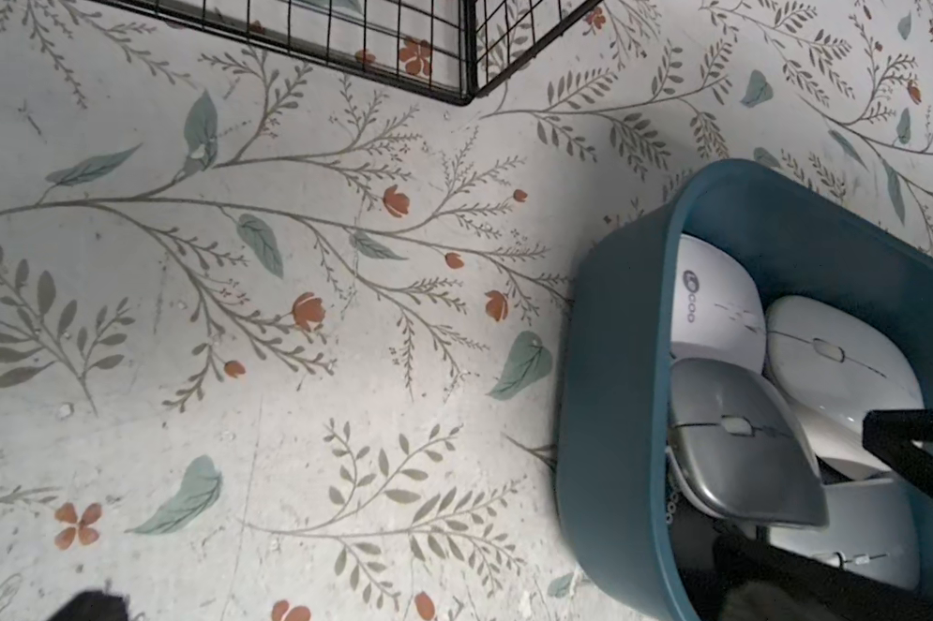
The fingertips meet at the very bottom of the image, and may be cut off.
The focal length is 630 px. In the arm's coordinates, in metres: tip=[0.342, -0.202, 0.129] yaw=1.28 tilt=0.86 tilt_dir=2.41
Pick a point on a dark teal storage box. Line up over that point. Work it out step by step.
Dark teal storage box: pixel (808, 250)
Going straight down, the gripper lands at: (249, 537)
Error right in the image ≈ 0.236 m
Error up in the image ≈ 0.106 m
Image right, in the arm's axes = (cos(yaw), sin(yaw)) = (cos(1.28), sin(1.28)) = (0.287, 0.958)
Image up, in the arm's axes = (-sin(yaw), cos(yaw)) = (-0.958, 0.287)
Move = error right * image right + error up * image up = 0.236 * (0.287, 0.958) + 0.106 * (-0.958, 0.287) = (-0.034, 0.257) m
Target = tip + move = (0.342, -0.202) + (-0.034, 0.257) = (0.308, 0.055) m
Length of the move = sqrt((-0.034)^2 + 0.257^2) = 0.259 m
Lined up already (within 0.02 m)? 0.259 >= 0.02, so no
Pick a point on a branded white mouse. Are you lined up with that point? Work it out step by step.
Branded white mouse: pixel (840, 367)
Going straight down, the gripper lands at: (249, 537)
Error right in the image ≈ 0.261 m
Error up in the image ≈ 0.058 m
Image right, in the arm's axes = (cos(yaw), sin(yaw)) = (cos(1.28), sin(1.28)) = (0.287, 0.958)
Image up, in the arm's axes = (-sin(yaw), cos(yaw)) = (-0.958, 0.287)
Move = error right * image right + error up * image up = 0.261 * (0.287, 0.958) + 0.058 * (-0.958, 0.287) = (0.019, 0.267) m
Target = tip + move = (0.342, -0.202) + (0.019, 0.267) = (0.361, 0.065) m
Length of the move = sqrt(0.019^2 + 0.267^2) = 0.268 m
Lined up (within 0.02 m)? 0.268 >= 0.02, so no
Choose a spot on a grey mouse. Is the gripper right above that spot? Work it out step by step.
Grey mouse: pixel (740, 457)
Going straight down, the gripper lands at: (249, 537)
Error right in the image ≈ 0.160 m
Error up in the image ≈ 0.022 m
Image right, in the arm's axes = (cos(yaw), sin(yaw)) = (cos(1.28), sin(1.28)) = (0.287, 0.958)
Image up, in the arm's axes = (-sin(yaw), cos(yaw)) = (-0.958, 0.287)
Move = error right * image right + error up * image up = 0.160 * (0.287, 0.958) + 0.022 * (-0.958, 0.287) = (0.025, 0.160) m
Target = tip + move = (0.342, -0.202) + (0.025, 0.160) = (0.367, -0.042) m
Length of the move = sqrt(0.025^2 + 0.160^2) = 0.162 m
Lined up (within 0.02 m)? 0.162 >= 0.02, so no
